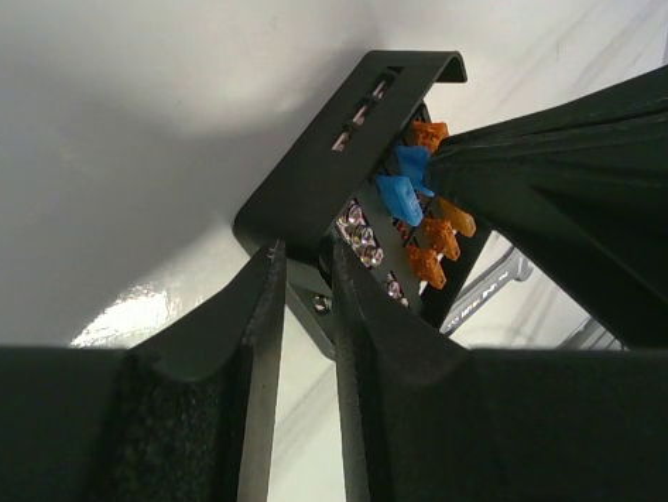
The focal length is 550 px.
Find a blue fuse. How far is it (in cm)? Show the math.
Position in the image: (397, 190)
Edge pixels: (391, 176), (411, 226)
Size in the image = √((411 - 391)² + (226 - 176)²) = 54 px
Real size ≈ 1.8 cm
Distance from the camera = focal length × real size / size in the image = 550 × 1.8 / 54 = 18.3 cm
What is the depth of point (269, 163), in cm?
16.8
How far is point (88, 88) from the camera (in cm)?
12.1
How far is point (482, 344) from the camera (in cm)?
33.5
